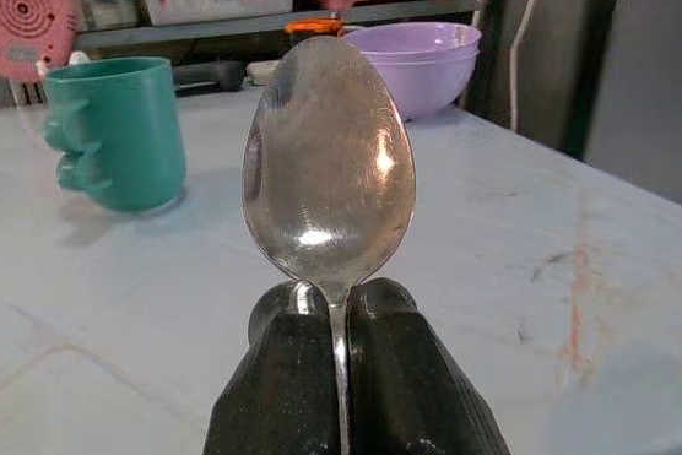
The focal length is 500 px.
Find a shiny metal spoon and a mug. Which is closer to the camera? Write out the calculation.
Shiny metal spoon: pixel (329, 174), depth ≈ 11.3 cm
Mug: pixel (114, 126), depth ≈ 31.1 cm
Comparison: 11.3 < 31.1
Closer to the camera: shiny metal spoon
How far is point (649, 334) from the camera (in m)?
0.208
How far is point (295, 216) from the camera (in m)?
0.115
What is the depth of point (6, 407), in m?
0.200
